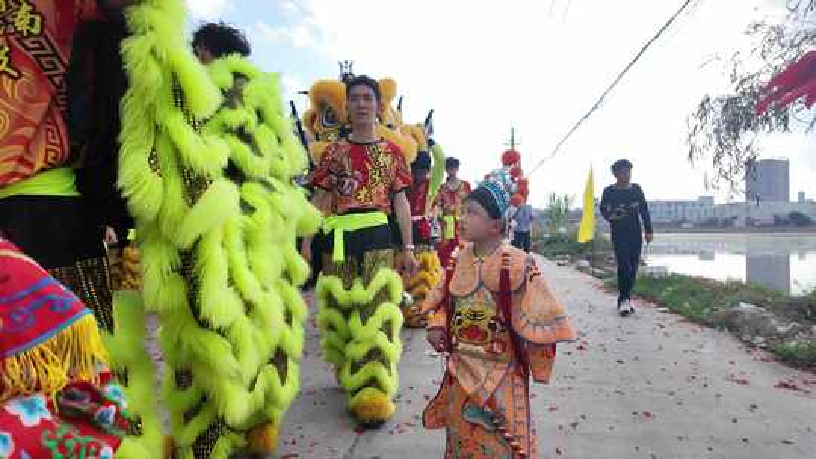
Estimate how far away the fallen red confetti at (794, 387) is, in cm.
411.3
